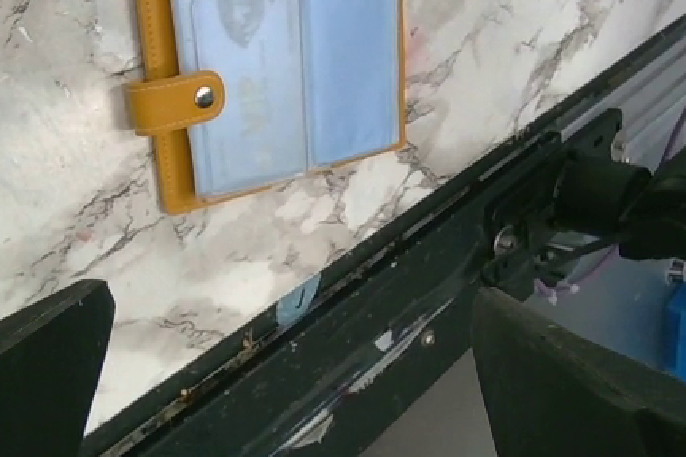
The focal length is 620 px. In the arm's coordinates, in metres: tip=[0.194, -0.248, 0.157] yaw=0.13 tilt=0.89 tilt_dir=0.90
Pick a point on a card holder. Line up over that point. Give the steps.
Card holder: at (300, 43)
Going straight down, the gripper lands at: (61, 193)
Error right in the image ≈ 0.116 m
Error up in the image ≈ 0.057 m
Image right, in the arm's axes = (cos(yaw), sin(yaw)) = (cos(0.13), sin(0.13)) = (0.992, 0.130)
Image up, in the arm's axes = (-sin(yaw), cos(yaw)) = (-0.130, 0.992)
Move = error right × image right + error up × image up = 0.116 × (0.992, 0.130) + 0.057 × (-0.130, 0.992) = (0.108, 0.072) m
Goal = tip + move = (0.194, -0.248) + (0.108, 0.072) = (0.302, -0.176) m
Distance to move = √(0.108² + 0.072²) = 0.130 m
Already lined up (within 0.02 m)? 0.130 ≥ 0.02, so no
